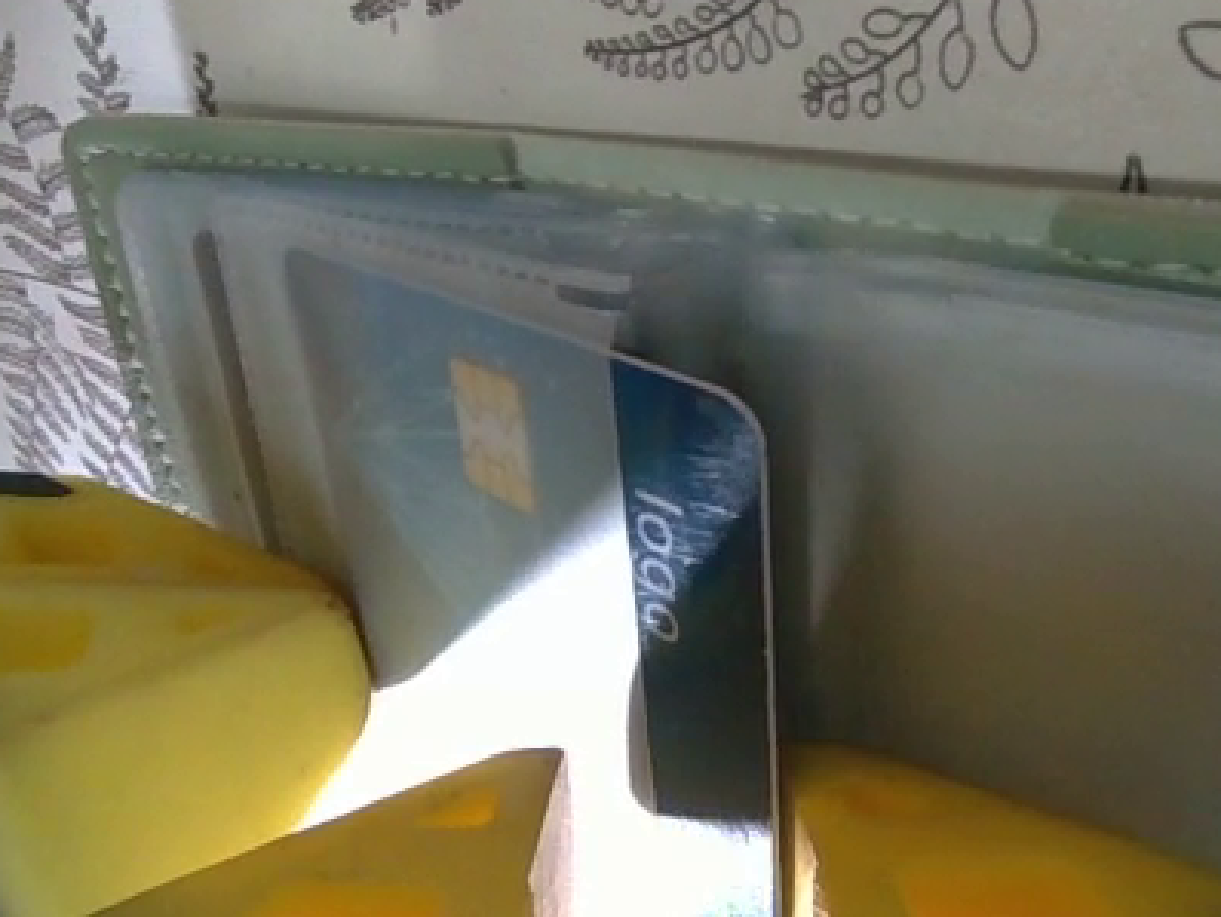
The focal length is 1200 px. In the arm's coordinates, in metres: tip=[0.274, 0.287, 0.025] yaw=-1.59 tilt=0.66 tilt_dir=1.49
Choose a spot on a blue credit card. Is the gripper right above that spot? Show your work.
Blue credit card: at (701, 529)
Going straight down, the gripper lands at: (690, 783)
Gap right in the picture ≈ 0.002 m
Gap up in the picture ≈ 0.024 m
Picture right, in the arm's axes = (cos(yaw), sin(yaw)) = (cos(-1.59), sin(-1.59)) = (-0.019, -1.000)
Picture up, in the arm's axes = (-sin(yaw), cos(yaw)) = (1.000, -0.019)
Move = gap right · picture right + gap up · picture up = 0.002 · (-0.019, -1.000) + 0.024 · (1.000, -0.019) = (0.024, -0.002) m
New position = tip + move = (0.274, 0.287) + (0.024, -0.002) = (0.298, 0.285) m
Distance to move = √(0.024² + (-0.002)²) = 0.024 m
Lined up (within 0.02 m)? 0.024 ≥ 0.02, so no
